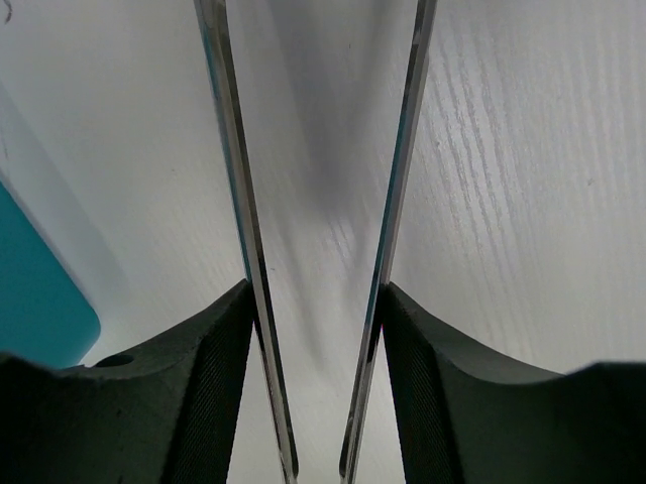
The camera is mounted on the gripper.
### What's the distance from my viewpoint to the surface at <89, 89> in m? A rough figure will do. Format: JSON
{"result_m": 0.16}

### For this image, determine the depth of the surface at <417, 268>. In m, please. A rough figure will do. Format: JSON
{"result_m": 0.19}

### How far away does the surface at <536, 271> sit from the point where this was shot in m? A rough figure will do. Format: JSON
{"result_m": 0.18}

